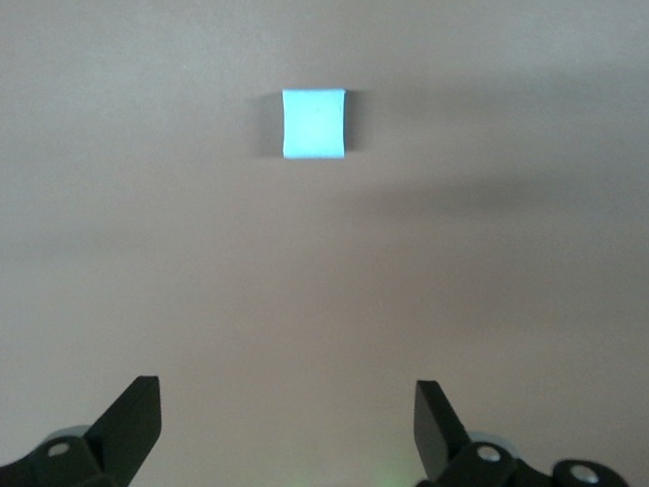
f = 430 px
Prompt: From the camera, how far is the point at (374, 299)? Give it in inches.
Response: Somewhere near 21.0 inches.

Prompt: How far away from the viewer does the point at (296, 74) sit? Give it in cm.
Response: 44.5 centimeters, roughly.

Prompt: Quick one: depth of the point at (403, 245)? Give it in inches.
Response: Depth: 20.0 inches.

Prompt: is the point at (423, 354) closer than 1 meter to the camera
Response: Yes.

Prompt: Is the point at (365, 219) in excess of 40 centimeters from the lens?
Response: Yes.

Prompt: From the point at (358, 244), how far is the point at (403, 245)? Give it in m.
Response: 0.053 meters

